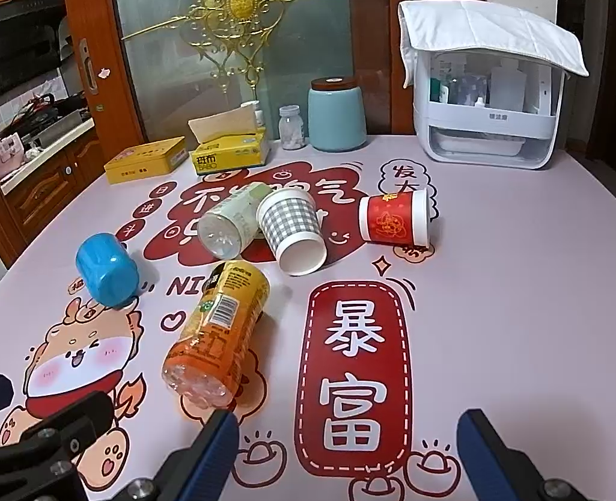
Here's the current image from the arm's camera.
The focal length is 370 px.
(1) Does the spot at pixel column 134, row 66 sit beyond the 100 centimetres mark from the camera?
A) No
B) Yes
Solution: A
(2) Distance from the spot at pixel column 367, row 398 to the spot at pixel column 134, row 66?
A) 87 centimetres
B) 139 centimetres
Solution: A
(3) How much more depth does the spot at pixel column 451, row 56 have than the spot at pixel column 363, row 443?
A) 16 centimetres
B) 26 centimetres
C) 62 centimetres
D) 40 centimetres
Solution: B
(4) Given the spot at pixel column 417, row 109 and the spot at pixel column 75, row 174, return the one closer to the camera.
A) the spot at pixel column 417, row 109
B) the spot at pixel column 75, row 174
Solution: A
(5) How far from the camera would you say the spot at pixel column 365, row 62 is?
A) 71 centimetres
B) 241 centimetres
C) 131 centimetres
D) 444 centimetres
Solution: A
